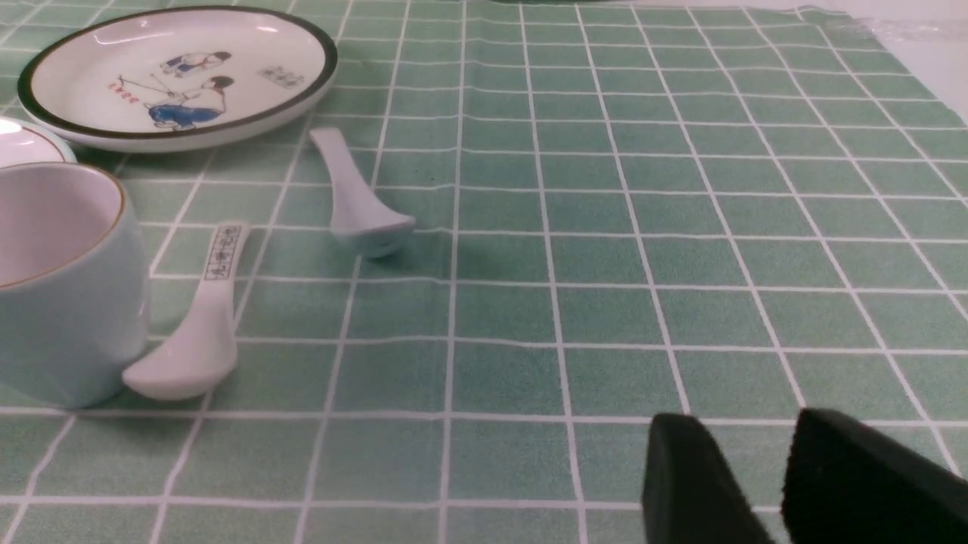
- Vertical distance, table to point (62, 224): 53 millimeters
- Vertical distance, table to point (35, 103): 22 millimeters
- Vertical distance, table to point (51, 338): 48 millimeters
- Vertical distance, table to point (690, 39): 0 millimeters
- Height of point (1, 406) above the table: 0 millimeters
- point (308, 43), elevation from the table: 18 millimeters
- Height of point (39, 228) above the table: 52 millimeters
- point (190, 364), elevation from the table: 17 millimeters
